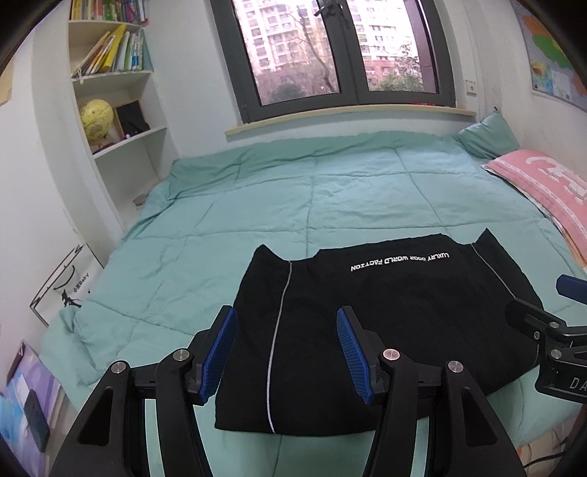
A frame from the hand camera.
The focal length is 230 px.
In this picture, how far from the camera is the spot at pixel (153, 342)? Around 15.2 in.
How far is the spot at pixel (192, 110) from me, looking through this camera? About 38.5 in from the camera.
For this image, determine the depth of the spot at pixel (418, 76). That's 33.2 in.
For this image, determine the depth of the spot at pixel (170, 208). The depth is 35.4 in.
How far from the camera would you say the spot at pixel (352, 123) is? 38.4 in.
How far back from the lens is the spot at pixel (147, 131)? It's roughly 34.9 in from the lens.
